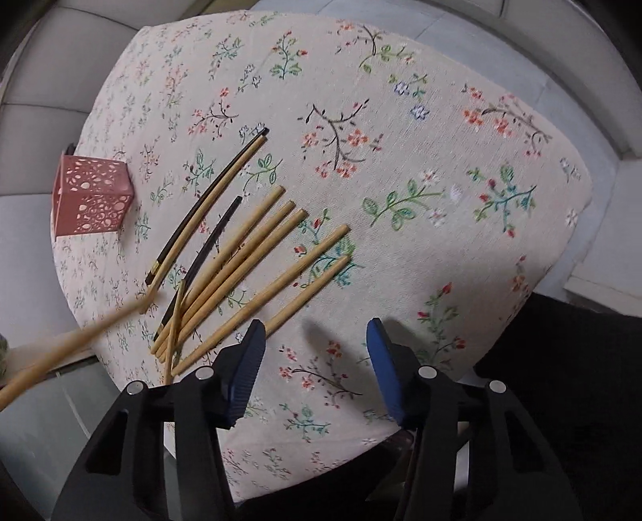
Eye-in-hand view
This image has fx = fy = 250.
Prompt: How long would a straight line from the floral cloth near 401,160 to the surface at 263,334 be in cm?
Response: Approx. 11.6 cm.

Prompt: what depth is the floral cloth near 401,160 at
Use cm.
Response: Approx. 11.8 cm.

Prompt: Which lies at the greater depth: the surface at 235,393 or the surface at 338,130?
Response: The surface at 338,130.

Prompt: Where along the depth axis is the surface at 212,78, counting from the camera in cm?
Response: Approx. 16.3 cm.

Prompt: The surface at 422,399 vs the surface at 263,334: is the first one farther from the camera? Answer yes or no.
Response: No.

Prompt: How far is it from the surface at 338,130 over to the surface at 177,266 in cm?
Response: Approx. 17.2 cm.

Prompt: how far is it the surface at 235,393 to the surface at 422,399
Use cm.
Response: Approx. 6.2 cm.

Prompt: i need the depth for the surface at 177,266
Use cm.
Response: Approx. 19.7 cm.

